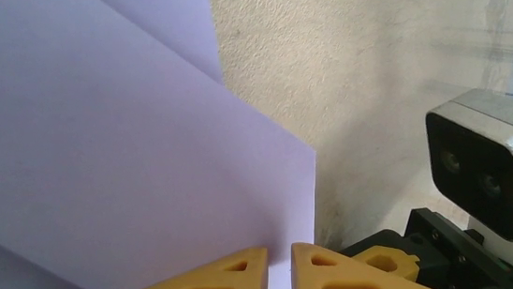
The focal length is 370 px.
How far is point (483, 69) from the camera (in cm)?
35.7
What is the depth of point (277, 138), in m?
0.102
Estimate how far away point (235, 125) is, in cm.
9.0
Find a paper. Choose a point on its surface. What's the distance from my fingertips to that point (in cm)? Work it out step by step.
Where the fingertips would meet: pixel (276, 259), depth ~ 9.4 cm
Paper: pixel (128, 173), depth ~ 7.2 cm
Forward = object depth - fingertip depth = 7.2 - 9.4 = -2.2 cm
Right of the fingertips ~ -2.9 cm
Down from the fingertips ~ -2.5 cm
Distance = sqrt(forward**2 + right**2 + down**2) = sqrt((-2.2)**2 + (-2.9)**2 + (-2.5)**2) = 4.4 cm
